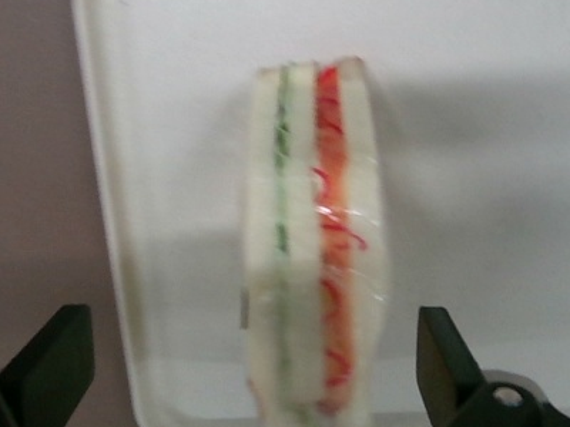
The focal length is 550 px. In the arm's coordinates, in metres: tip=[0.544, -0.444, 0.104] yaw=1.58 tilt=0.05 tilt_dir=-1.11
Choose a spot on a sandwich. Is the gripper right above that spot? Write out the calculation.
Sandwich: pixel (314, 258)
Spot straight below the gripper: (264, 292)
Error right in the image ≈ 0.016 m
Error up in the image ≈ 0.012 m
Image right, in the arm's axes = (cos(yaw), sin(yaw)) = (cos(1.58), sin(1.58)) = (-0.009, 1.000)
Image up, in the arm's axes = (-sin(yaw), cos(yaw)) = (-1.000, -0.009)
Move = error right × image right + error up × image up = 0.016 × (-0.009, 1.000) + 0.012 × (-1.000, -0.009) = (-0.012, 0.016) m
Target = tip + move = (0.544, -0.444) + (-0.012, 0.016) = (0.532, -0.428) m
Length of the move = √((-0.012)² + 0.016²) = 0.02000 m
Lined up (within 0.02 m)? 0.02000 ≥ 0.02, so no
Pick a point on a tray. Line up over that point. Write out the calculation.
Tray: pixel (553, 73)
Spot straight below the gripper: (264, 292)
Error right in the image ≈ 0.121 m
Error up in the image ≈ 0.063 m
Image right, in the arm's axes = (cos(yaw), sin(yaw)) = (cos(1.58), sin(1.58)) = (-0.009, 1.000)
Image up, in the arm's axes = (-sin(yaw), cos(yaw)) = (-1.000, -0.009)
Move = error right × image right + error up × image up = 0.121 × (-0.009, 1.000) + 0.063 × (-1.000, -0.009) = (-0.064, 0.120) m
Target = tip + move = (0.544, -0.444) + (-0.064, 0.120) = (0.480, -0.324) m
Length of the move = √((-0.064)² + 0.120²) = 0.136 m
Lined up before moving (within 0.02 m)? 0.136 ≥ 0.02, so no
